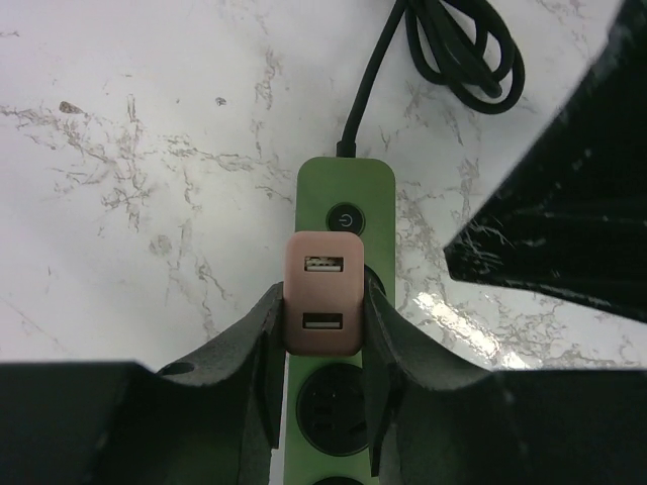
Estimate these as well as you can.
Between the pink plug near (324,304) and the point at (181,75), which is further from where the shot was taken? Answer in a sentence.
Out of the point at (181,75) and the pink plug near (324,304), the one further from the camera is the point at (181,75).
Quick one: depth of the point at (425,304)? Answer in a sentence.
From the viewpoint of this photo, the point at (425,304) is 23 cm away.
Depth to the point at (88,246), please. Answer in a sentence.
The point at (88,246) is at a depth of 24 cm.
